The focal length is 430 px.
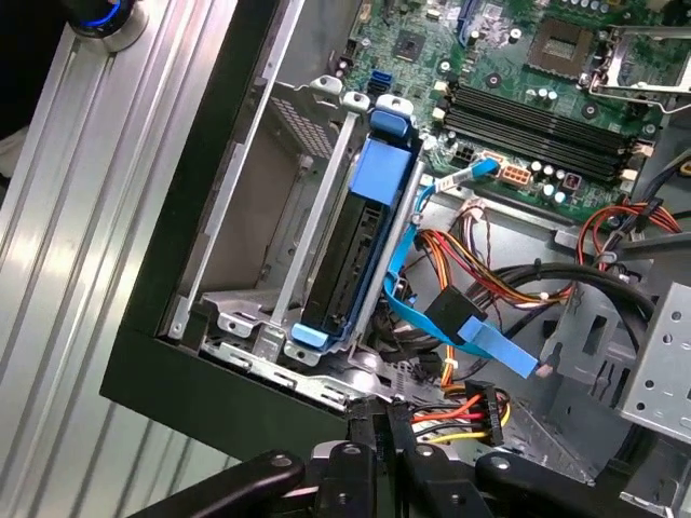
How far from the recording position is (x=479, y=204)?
0.328 meters

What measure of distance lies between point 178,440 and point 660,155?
0.456m

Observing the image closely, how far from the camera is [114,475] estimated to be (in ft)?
1.252

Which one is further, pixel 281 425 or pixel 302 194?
pixel 302 194

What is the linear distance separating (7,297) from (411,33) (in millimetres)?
433

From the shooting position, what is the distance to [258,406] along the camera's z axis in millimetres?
186

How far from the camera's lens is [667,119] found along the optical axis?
1.040 ft

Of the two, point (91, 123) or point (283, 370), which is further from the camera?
point (91, 123)

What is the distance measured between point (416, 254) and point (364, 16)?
19.4 cm

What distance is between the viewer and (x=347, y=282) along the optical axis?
0.664 feet

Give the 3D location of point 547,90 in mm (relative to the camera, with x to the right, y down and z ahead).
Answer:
(153, -132, 320)

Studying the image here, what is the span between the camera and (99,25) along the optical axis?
14.43 inches

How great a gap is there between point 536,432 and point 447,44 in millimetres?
285

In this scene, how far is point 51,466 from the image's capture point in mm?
389

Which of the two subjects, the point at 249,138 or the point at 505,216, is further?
the point at 505,216

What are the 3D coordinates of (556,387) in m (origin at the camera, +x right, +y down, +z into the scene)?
(0.164, 0.096, 0.329)

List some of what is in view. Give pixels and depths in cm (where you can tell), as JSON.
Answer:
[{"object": "flat blue cable", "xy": [502, 350]}, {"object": "open computer case", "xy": [162, 360], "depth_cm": 19.2}, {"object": "green motherboard", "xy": [518, 76], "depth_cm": 32.5}, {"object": "metal drive cage", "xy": [293, 151], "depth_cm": 32.7}]

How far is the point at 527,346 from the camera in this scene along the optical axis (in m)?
0.334
